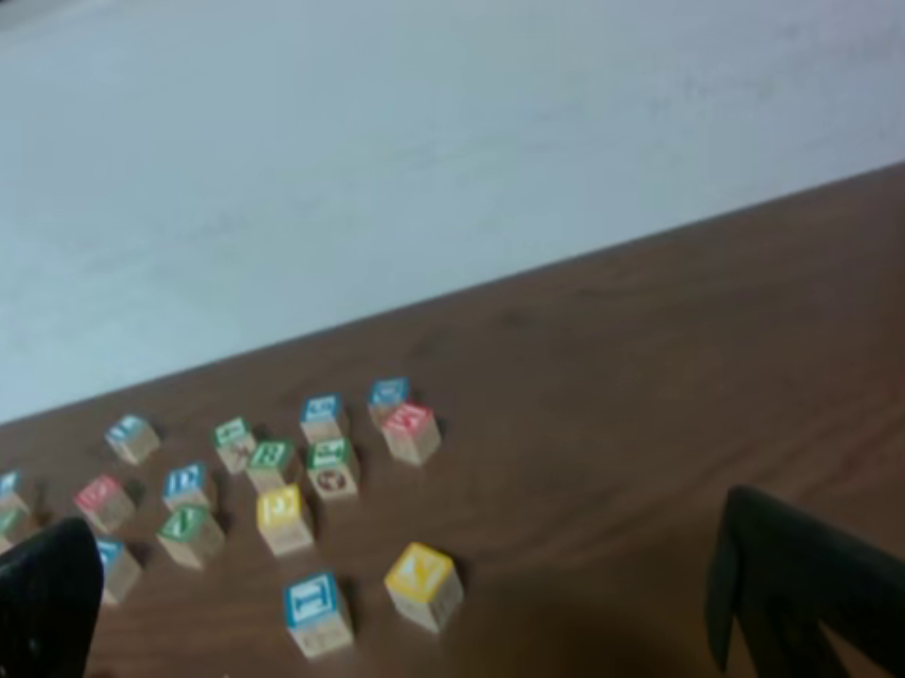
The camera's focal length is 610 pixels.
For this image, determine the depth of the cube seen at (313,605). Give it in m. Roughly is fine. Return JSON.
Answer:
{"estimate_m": 0.34}
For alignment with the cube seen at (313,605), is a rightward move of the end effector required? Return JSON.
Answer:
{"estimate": false}
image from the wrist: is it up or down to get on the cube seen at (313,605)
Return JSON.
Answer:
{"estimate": "down"}
